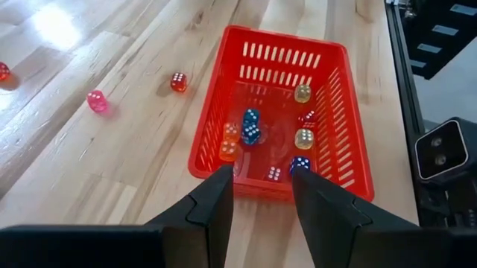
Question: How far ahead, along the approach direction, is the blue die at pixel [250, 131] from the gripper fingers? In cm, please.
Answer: 10.3

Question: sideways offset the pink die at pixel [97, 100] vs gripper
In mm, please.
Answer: left 140

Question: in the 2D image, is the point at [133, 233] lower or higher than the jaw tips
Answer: lower

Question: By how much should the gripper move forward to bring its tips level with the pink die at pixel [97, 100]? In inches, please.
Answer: 4.7

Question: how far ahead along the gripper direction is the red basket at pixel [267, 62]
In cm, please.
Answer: 15.7

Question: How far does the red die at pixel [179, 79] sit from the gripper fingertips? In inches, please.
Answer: 6.5

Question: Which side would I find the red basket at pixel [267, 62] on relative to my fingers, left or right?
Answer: right

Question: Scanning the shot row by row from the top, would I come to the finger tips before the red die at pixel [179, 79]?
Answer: no

